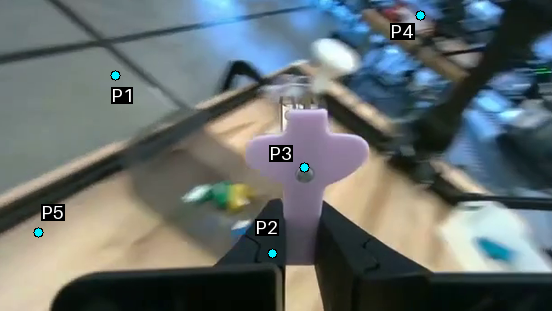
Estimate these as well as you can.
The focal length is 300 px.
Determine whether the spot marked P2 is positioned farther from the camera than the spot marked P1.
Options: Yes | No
No
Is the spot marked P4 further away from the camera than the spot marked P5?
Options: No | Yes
Yes
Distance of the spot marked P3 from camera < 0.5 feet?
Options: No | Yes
Yes
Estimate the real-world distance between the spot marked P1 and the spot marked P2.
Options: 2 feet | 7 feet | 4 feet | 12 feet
7 feet
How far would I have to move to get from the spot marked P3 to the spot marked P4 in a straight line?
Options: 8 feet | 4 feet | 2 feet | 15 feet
8 feet
